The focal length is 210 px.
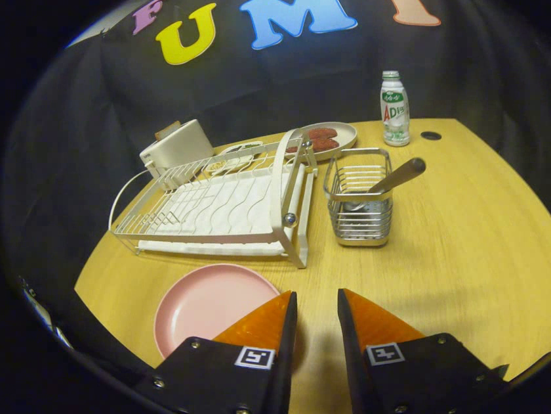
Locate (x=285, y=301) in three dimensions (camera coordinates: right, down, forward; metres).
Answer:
(0.004, 0.069, 0.125)

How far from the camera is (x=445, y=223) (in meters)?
0.21

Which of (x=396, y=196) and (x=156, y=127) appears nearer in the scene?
(x=396, y=196)

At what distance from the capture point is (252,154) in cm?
43.9

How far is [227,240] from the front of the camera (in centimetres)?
23.2

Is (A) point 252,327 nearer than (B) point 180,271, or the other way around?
(A) point 252,327

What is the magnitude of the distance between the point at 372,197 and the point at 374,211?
4.1 cm

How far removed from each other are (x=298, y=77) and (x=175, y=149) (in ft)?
1.46

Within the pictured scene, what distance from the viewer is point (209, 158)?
472mm

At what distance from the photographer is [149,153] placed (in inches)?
20.42

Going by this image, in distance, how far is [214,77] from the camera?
24.57 inches

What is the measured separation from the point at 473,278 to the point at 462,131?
49.9 cm

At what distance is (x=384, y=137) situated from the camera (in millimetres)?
423

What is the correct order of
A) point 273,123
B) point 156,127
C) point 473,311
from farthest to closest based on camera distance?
point 156,127 → point 273,123 → point 473,311

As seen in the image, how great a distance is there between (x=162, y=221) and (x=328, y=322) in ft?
1.38

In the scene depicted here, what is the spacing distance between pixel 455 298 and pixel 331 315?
0.13 metres

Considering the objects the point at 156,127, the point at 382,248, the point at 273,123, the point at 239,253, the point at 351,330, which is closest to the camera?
the point at 351,330

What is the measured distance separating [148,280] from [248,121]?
26.06 inches

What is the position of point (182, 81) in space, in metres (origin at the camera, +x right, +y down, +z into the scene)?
(-0.400, -0.554, 0.654)

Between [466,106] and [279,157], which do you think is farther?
[466,106]

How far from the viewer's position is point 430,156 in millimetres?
340

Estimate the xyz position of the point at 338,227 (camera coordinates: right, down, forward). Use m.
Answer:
(0.071, 0.028, 0.239)

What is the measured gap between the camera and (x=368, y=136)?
1.624ft
